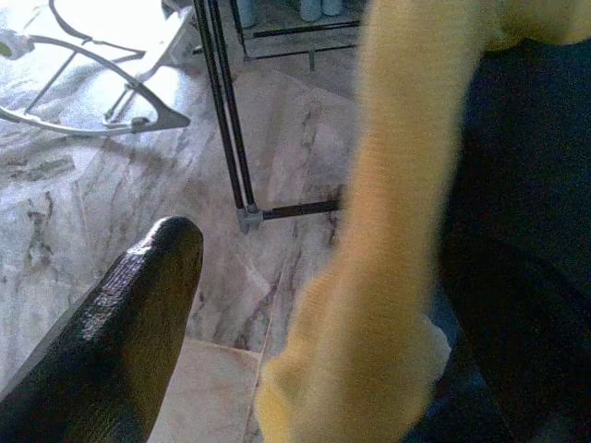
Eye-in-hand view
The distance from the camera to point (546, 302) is 6 cm.
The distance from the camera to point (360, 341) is 7 cm.
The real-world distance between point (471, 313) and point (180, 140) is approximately 101 cm.
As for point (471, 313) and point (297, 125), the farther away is point (297, 125).
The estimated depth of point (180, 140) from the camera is 99 cm.
